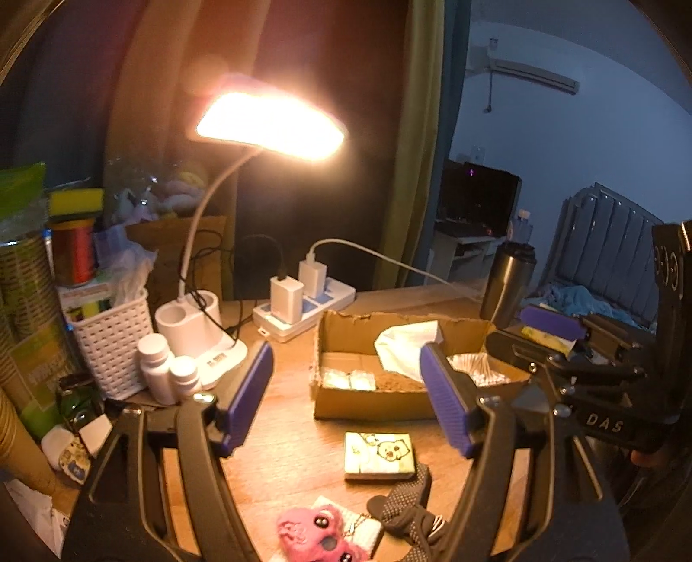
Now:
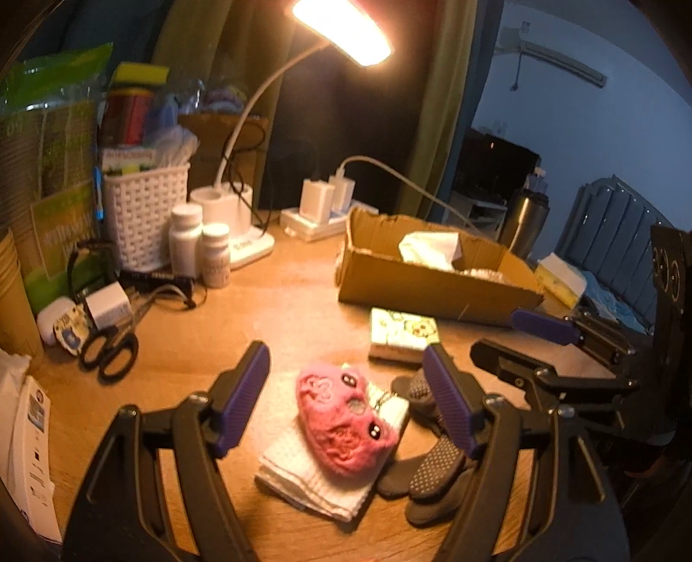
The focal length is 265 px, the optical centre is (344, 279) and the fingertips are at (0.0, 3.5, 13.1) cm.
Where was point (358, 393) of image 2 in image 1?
[330, 532]
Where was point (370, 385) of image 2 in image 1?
[344, 513]
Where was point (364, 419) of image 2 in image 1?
[336, 554]
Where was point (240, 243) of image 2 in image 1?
[213, 357]
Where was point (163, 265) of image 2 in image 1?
[143, 387]
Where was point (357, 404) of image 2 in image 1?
[329, 541]
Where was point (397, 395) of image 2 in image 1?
[371, 517]
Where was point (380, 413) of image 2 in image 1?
[354, 536]
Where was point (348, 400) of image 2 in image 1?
[320, 541]
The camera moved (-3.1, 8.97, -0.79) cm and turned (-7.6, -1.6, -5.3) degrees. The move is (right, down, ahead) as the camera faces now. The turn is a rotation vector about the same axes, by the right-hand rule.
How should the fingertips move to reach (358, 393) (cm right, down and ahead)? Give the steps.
In image 1: (330, 532)
Lens distortion: too large to triangulate
Estimated depth ≈ 15.4 cm
Right of the camera ≈ 0.9 cm
Down from the camera ≈ 7.1 cm
From the fingertips = (right, down, depth) − fingertips = (0.9, 7.1, 15.4) − (0.0, 3.5, 13.1) = (0.9, 3.6, 2.3) cm
Between the fingers? no
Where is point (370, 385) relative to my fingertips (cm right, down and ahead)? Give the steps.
In image 1: (344, 513)
Lens distortion: too large to triangulate
Estimated depth ≈ 18.6 cm
Right of the camera ≈ 2.0 cm
Down from the camera ≈ 8.0 cm
From the fingertips = (right, down, depth) − fingertips = (2.0, 8.0, 18.6) − (0.0, 3.5, 13.1) = (2.0, 4.5, 5.5) cm
Between the fingers? no
